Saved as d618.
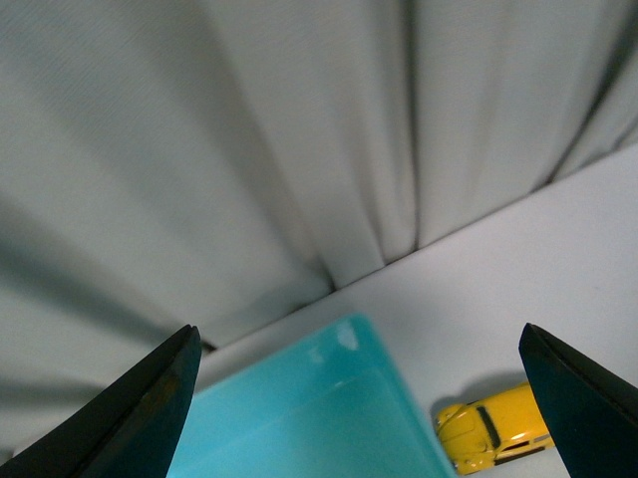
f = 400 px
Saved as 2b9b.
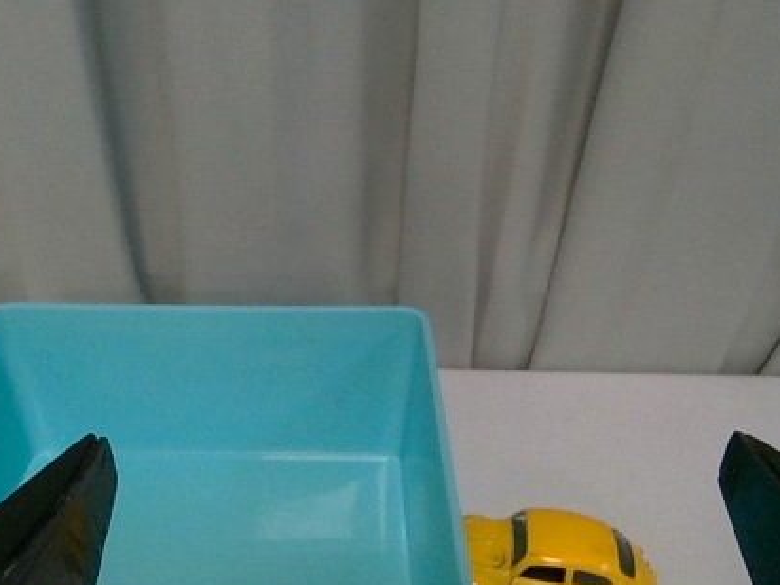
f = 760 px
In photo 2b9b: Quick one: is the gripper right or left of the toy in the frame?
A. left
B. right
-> A
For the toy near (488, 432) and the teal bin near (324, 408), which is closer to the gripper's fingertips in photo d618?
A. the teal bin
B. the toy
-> B
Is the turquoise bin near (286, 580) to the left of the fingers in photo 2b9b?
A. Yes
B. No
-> A
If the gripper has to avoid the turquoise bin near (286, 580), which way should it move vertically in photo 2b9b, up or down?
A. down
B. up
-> B
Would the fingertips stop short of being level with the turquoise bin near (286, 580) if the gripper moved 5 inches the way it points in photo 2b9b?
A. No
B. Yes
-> B
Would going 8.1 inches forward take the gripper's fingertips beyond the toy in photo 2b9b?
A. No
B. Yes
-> B
